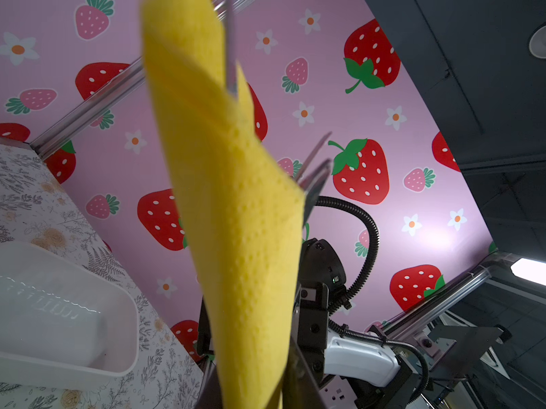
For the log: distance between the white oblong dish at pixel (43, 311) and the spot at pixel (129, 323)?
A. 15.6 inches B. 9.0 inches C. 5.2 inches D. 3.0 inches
C
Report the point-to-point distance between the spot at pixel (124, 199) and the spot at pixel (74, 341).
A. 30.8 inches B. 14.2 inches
B
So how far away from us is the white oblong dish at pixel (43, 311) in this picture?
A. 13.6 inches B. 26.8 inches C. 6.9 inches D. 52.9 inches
A
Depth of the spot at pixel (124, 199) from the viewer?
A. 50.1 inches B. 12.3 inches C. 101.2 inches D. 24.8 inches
D
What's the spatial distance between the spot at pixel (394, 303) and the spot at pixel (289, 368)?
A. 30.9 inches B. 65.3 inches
A
